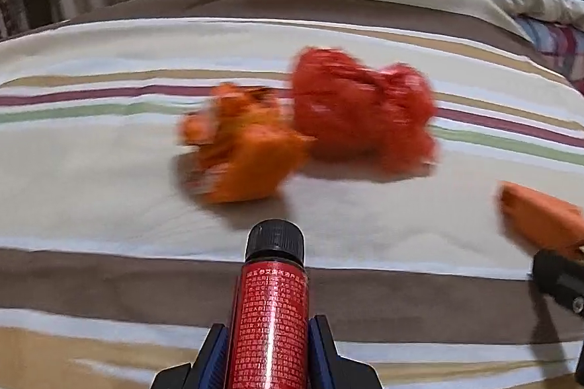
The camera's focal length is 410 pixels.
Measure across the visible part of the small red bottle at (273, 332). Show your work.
True size ≈ 2.0 cm
Endpoints: (232, 327), (306, 337)
Apparent size = √((306 − 232)² + (337 − 327)²) = 75 px
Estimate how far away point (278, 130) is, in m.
0.15
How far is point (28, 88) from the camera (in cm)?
23.4
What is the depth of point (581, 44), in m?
0.55
